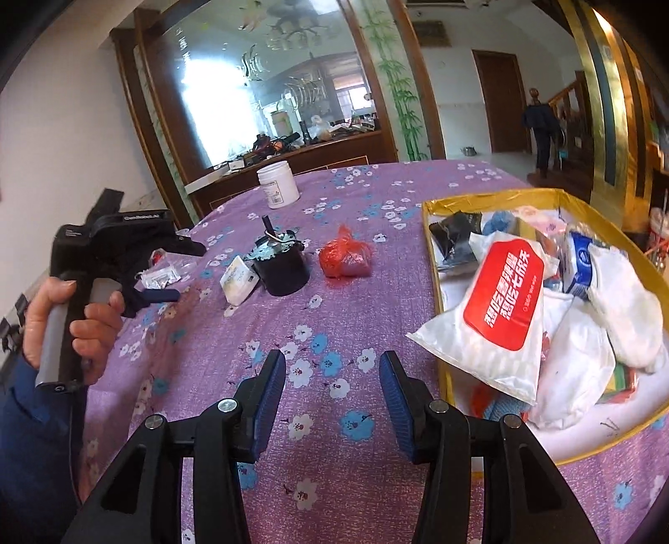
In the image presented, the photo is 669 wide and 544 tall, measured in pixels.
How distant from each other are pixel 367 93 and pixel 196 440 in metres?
1.412

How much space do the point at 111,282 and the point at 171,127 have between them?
1625mm

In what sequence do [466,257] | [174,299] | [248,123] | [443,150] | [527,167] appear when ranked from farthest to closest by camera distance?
[527,167] → [248,123] → [443,150] → [174,299] → [466,257]

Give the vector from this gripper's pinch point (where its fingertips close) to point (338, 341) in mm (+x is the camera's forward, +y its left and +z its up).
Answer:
(87, -6, -8)

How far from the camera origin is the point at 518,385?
92mm

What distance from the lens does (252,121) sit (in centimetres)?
127.4

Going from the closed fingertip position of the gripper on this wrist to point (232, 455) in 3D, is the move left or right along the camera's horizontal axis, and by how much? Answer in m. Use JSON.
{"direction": "left", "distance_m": 0.030}

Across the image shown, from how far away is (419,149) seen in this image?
1.205 meters

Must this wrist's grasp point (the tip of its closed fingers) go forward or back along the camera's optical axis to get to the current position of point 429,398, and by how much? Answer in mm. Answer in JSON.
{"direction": "back", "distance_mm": 49}

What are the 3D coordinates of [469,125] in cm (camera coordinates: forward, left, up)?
(335.6, -245.5, 289.2)

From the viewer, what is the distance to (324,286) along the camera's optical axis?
11.33 inches

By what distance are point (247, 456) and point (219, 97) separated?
1.836 metres

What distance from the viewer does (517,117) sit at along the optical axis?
9.643 ft

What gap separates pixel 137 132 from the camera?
113.3 cm

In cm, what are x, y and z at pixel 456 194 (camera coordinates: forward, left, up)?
(41.5, -23.5, 17.7)

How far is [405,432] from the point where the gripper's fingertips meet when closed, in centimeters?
6.2

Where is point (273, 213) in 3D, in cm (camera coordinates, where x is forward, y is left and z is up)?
(59.5, 13.7, 18.4)

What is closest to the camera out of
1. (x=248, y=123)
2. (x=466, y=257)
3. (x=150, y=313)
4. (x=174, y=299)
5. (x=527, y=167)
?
(x=466, y=257)

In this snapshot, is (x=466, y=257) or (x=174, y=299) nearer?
(x=466, y=257)

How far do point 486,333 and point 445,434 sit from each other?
70 mm

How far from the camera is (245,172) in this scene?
125.6 cm

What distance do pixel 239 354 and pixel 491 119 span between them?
5.182 metres

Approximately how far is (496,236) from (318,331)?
170 millimetres

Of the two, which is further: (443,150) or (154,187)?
(154,187)

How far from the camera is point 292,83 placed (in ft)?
3.511

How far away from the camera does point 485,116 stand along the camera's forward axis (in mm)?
3157

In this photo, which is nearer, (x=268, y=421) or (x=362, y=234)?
(x=268, y=421)
